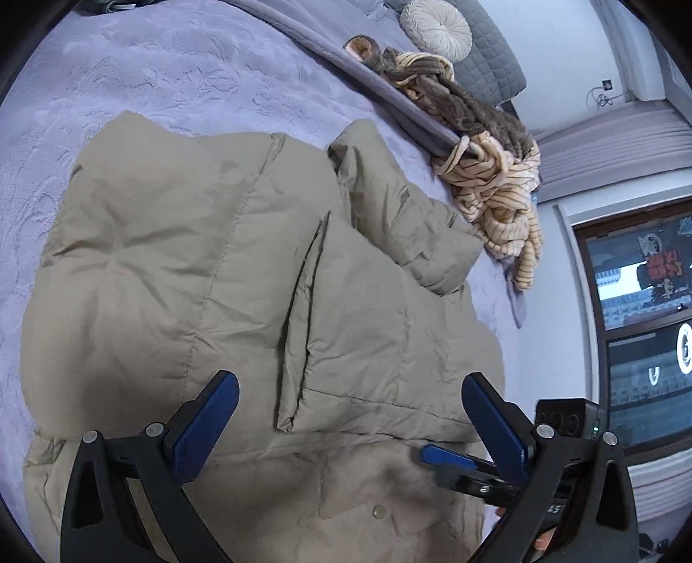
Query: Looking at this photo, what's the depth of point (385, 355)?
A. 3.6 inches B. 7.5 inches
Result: B
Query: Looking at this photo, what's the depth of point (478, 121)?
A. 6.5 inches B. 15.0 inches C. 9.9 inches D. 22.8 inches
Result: B
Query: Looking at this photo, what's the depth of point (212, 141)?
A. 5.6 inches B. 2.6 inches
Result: A
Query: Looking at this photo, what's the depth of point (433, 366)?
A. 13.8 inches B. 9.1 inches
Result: B
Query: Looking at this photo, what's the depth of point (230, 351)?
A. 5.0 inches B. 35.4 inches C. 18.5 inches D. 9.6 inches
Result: A
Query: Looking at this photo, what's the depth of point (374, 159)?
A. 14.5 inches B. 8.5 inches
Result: B
